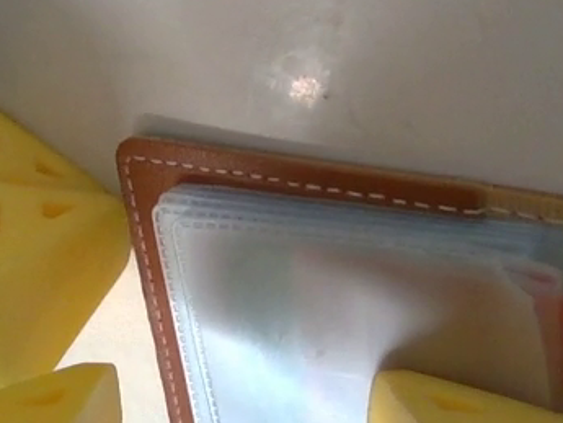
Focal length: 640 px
depth reading for the point at (51,400): 3.1 inches
the point at (121,222) z-depth: 4.5 inches
camera-to-point at (302,74) distance: 3.3 inches
